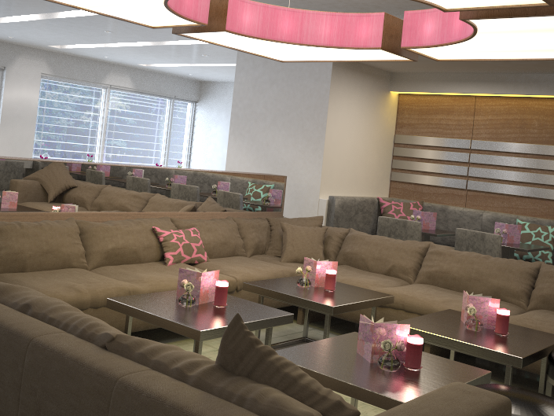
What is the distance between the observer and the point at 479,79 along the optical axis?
6.75 meters

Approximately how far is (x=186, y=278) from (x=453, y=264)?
6.83ft

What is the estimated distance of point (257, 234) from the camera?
5471 millimetres

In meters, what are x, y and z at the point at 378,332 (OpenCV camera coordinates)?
(0.40, 0.49, 2.84)

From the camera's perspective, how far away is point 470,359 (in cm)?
465

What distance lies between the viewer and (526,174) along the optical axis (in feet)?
21.8

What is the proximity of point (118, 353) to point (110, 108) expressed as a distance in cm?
1109

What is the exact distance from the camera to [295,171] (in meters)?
6.79

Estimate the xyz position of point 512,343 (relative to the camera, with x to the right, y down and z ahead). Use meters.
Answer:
(1.13, 0.64, 3.44)

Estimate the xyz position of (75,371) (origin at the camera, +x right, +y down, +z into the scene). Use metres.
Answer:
(-0.52, 0.42, 1.82)

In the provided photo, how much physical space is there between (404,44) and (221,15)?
1.11 metres

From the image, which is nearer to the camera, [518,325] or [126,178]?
[518,325]

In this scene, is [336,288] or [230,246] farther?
[230,246]

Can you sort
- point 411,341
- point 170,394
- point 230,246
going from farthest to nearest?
point 230,246
point 411,341
point 170,394

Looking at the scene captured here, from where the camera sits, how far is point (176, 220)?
4.96 meters

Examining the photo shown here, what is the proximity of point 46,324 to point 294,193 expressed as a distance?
4.79m

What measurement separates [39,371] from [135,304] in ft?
4.82

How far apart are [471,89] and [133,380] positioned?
578 cm

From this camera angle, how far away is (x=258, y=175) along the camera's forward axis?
5.89 metres

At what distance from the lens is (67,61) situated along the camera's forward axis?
11.6 m

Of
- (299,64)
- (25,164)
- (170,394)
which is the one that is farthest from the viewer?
(299,64)

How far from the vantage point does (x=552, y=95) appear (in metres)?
6.33

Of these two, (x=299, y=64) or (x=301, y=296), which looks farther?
(x=299, y=64)
